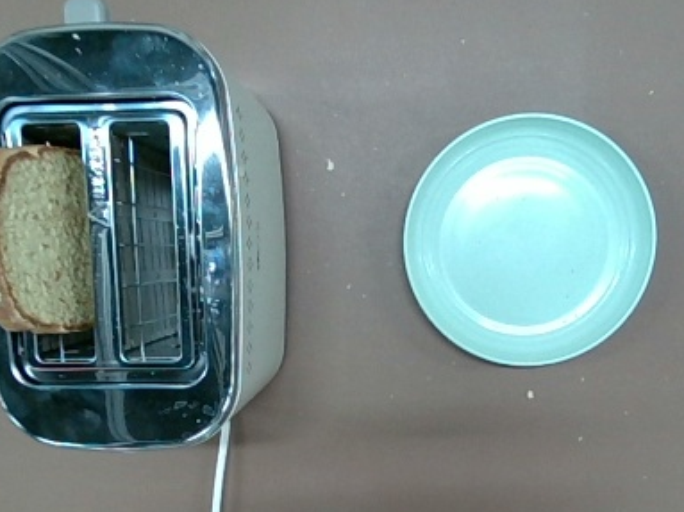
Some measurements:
From the camera's viewpoint, the farther of the mint-green plate and the toaster is the mint-green plate.
The mint-green plate is approximately 7.8 inches in width.
Measured point to point, the toaster at (177, 147) and the mint-green plate at (531, 220) are 11.5 inches apart.
